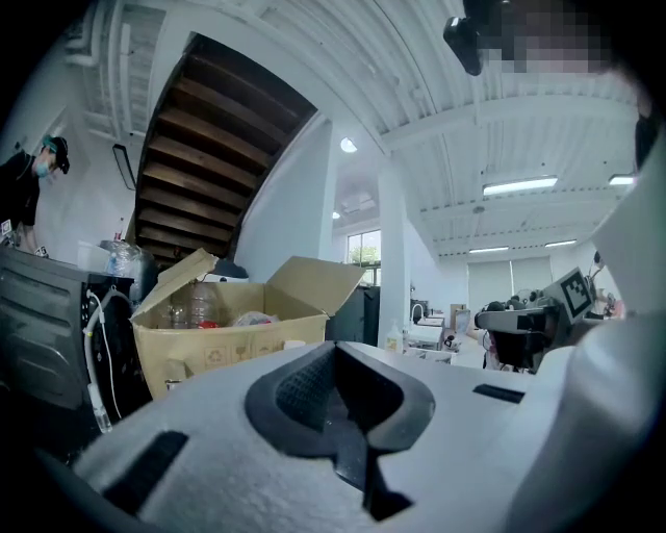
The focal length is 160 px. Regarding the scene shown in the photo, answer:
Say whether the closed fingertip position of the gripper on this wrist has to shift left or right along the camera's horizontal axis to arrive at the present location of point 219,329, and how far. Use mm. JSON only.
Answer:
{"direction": "left", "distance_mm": 257}

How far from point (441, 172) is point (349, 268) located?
2275mm

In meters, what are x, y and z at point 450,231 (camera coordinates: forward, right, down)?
(3.495, 3.104, -0.881)

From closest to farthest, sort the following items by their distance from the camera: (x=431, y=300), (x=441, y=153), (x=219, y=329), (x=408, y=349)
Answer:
(x=219, y=329), (x=408, y=349), (x=441, y=153), (x=431, y=300)

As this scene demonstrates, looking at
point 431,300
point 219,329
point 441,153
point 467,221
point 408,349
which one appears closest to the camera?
point 219,329

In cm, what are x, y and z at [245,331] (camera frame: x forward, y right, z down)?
(32.7, -20.3, 15.7)

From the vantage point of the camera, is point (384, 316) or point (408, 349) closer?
point (408, 349)

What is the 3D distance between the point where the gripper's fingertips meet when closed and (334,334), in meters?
1.036

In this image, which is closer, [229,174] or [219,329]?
[219,329]

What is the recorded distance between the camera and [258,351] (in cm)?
34.8

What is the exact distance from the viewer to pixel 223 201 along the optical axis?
143.6 centimetres

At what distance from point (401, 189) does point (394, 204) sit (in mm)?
235

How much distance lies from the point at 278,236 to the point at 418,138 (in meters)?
1.683

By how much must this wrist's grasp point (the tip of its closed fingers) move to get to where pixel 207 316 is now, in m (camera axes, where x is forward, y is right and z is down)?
(0.381, -0.480, 0.144)

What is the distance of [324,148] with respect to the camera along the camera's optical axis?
3.591 ft

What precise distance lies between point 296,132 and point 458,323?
6099 mm

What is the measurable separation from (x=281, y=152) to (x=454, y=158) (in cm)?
210.2

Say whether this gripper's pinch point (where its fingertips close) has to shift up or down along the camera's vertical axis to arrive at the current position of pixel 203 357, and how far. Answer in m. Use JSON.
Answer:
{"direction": "down", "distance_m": 0.151}

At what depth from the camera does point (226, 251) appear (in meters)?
1.997

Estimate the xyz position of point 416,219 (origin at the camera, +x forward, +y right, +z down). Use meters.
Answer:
(2.875, 1.720, -0.932)

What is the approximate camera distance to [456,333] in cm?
395.4

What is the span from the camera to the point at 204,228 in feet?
5.398

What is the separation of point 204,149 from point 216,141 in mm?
209

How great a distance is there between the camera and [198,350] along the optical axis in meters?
0.254

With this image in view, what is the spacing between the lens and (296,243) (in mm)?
1052

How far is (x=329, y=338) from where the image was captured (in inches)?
41.43

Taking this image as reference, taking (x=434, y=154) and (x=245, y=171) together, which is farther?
(x=434, y=154)
